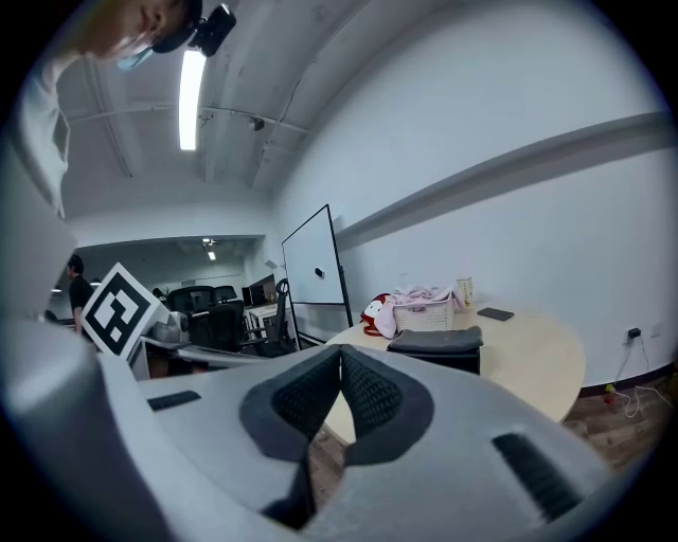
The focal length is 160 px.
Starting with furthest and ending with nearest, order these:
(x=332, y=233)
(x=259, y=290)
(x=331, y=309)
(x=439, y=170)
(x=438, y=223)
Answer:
(x=259, y=290) → (x=331, y=309) → (x=332, y=233) → (x=438, y=223) → (x=439, y=170)

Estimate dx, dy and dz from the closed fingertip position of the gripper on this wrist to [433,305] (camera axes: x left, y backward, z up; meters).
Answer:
(-0.352, -0.429, -0.087)

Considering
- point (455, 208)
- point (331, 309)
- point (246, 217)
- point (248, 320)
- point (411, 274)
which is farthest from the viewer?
point (248, 320)

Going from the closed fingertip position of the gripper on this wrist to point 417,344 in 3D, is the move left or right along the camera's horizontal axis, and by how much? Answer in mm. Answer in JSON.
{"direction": "right", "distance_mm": 214}

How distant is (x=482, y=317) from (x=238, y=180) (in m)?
4.00

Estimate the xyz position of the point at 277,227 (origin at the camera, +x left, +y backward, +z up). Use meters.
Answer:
(1.210, -2.894, 0.775)

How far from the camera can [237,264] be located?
4.74 m

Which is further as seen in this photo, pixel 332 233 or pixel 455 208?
pixel 332 233

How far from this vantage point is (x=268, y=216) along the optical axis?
9.769 ft

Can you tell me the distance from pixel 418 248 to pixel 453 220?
29.8 cm

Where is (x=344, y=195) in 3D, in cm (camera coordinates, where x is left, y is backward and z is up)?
(-4.1, -139.0, 66.2)

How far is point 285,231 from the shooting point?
100.11 inches

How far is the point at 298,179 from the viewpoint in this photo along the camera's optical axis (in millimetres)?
2067

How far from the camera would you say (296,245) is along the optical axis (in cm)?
191.0

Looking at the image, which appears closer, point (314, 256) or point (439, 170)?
point (439, 170)

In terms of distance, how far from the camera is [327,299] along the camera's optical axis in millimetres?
1480

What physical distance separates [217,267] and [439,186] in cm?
572.3

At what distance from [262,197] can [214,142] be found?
143.0 cm

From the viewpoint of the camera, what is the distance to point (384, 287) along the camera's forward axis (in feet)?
4.36

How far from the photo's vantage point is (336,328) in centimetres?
190.4

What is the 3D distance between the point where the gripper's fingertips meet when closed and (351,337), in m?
0.72

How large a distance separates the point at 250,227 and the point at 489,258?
3.33 meters

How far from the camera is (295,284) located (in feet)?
6.73

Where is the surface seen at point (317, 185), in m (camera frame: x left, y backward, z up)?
(0.265, -1.718, 0.943)

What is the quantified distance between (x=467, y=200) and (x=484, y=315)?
2.169ft

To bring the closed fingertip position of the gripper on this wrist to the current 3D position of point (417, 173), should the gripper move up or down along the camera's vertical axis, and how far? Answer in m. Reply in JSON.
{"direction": "up", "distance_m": 0.641}

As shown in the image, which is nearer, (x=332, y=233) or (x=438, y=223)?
(x=438, y=223)
